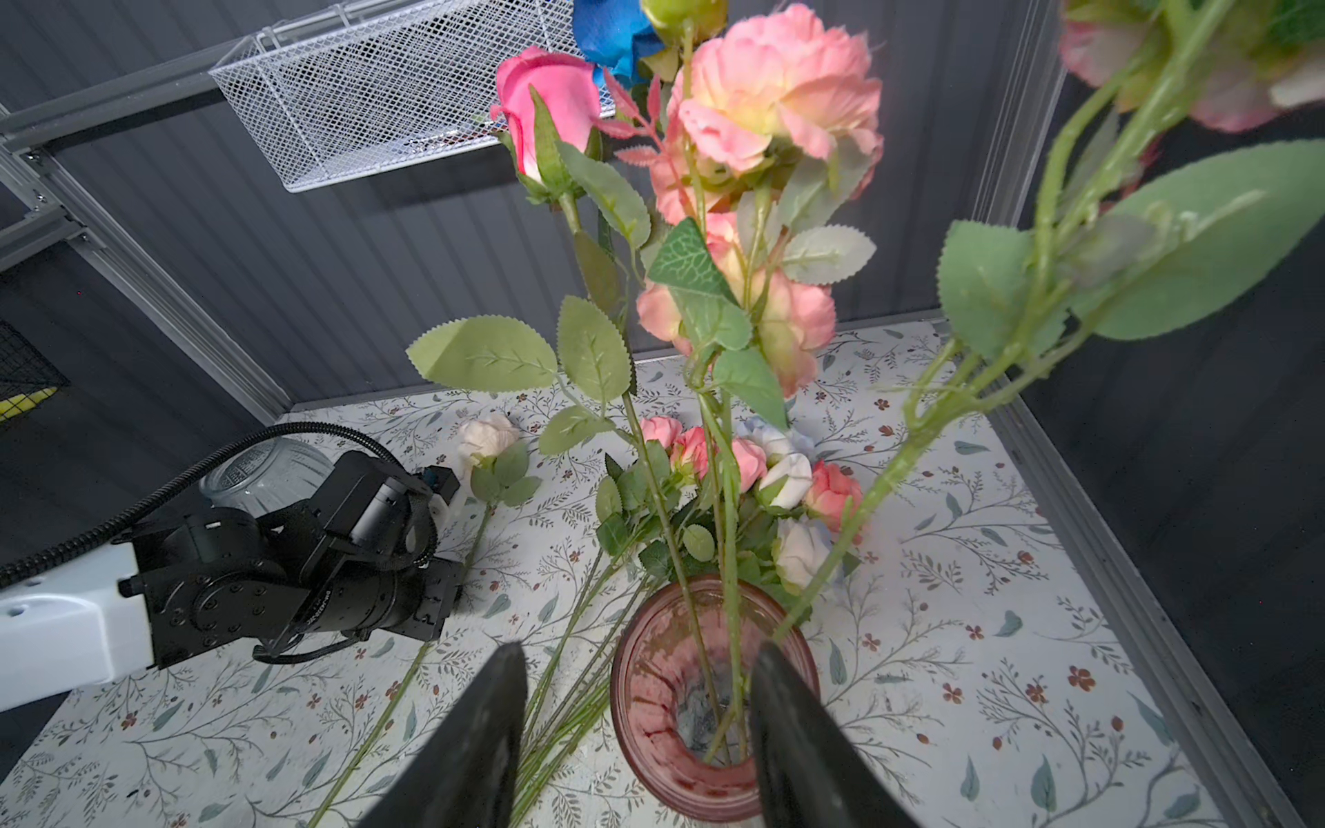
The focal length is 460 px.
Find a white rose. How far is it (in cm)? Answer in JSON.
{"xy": [793, 470], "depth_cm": 46.6}
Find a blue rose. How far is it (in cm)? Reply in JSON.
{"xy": [614, 32], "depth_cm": 18.7}
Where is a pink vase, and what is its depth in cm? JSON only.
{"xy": [660, 700], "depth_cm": 24.6}
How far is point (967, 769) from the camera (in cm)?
33.8
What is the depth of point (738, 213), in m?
0.163
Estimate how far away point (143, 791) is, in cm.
46.5
